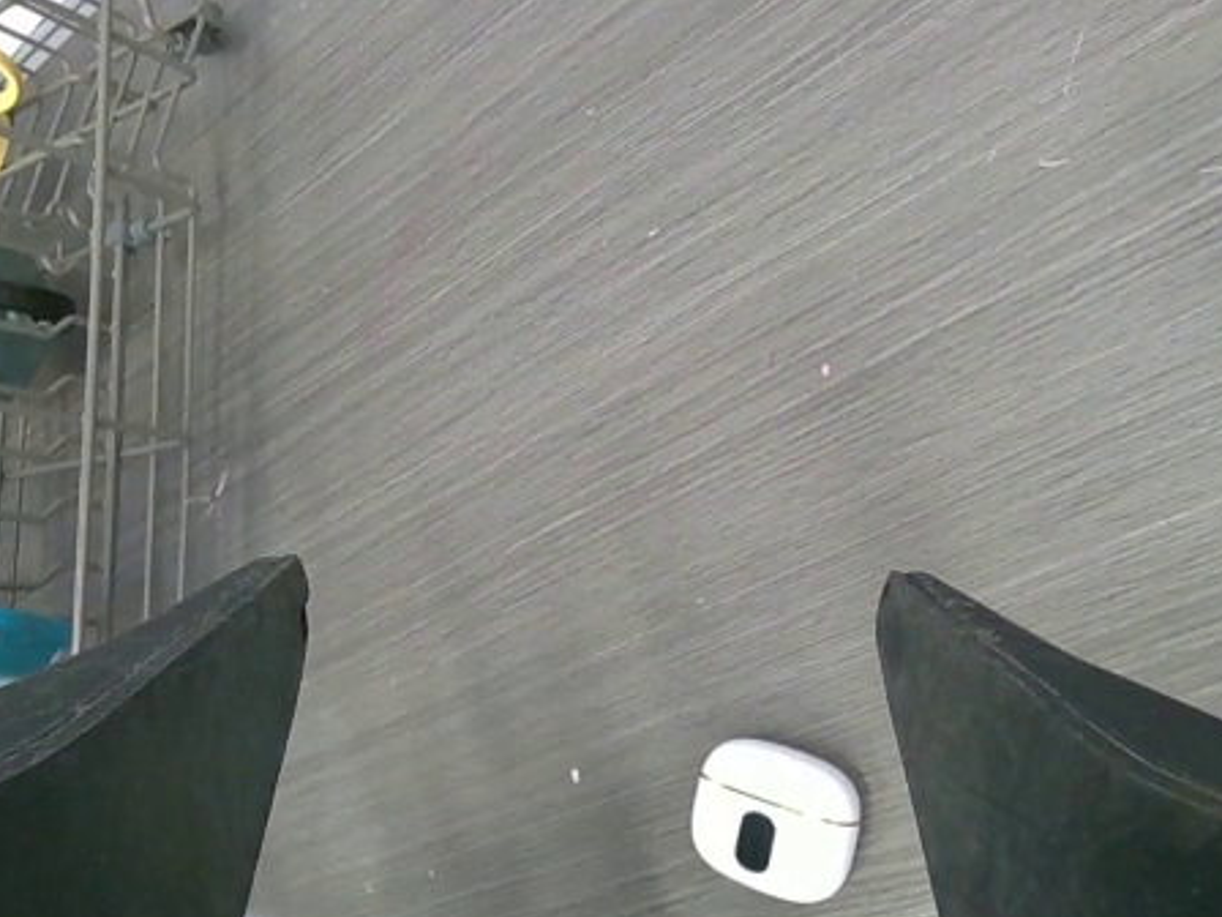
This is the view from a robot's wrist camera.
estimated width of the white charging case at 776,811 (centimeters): 5.2
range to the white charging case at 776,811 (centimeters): 32.8
